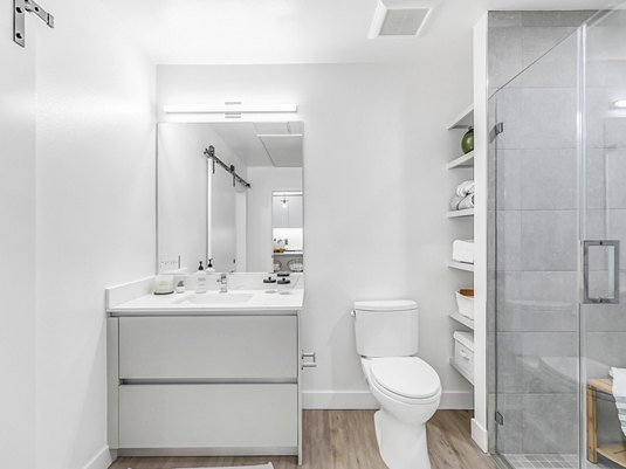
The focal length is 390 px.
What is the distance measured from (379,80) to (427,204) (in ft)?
2.95

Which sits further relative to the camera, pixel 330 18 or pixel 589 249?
pixel 330 18

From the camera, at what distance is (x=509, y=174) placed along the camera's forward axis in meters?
1.97

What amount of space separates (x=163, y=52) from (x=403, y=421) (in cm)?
256

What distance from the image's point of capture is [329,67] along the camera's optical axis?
104 inches

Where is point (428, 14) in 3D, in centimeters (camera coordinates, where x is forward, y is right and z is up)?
(193, 57, 109)

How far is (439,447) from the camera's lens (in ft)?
7.08

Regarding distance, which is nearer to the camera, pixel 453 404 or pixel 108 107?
pixel 108 107

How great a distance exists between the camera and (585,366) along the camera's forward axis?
1567 mm

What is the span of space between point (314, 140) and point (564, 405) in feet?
6.50

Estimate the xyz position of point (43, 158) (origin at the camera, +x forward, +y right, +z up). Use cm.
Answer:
(147, -104, 29)

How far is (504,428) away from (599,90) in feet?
5.37

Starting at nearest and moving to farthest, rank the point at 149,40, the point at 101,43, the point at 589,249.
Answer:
1. the point at 589,249
2. the point at 101,43
3. the point at 149,40

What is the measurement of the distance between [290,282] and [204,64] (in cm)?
160

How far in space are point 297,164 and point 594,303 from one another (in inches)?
70.3

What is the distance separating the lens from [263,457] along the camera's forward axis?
2.04 meters

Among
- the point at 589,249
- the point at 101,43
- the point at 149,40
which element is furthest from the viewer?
the point at 149,40

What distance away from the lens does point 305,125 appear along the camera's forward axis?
8.66 feet

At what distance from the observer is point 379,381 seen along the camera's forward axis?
1968mm

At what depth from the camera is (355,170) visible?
2630mm

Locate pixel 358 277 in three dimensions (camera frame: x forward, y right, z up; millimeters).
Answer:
(2631, 308, -293)

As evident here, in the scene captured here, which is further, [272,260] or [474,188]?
[272,260]

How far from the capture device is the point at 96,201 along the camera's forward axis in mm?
1833
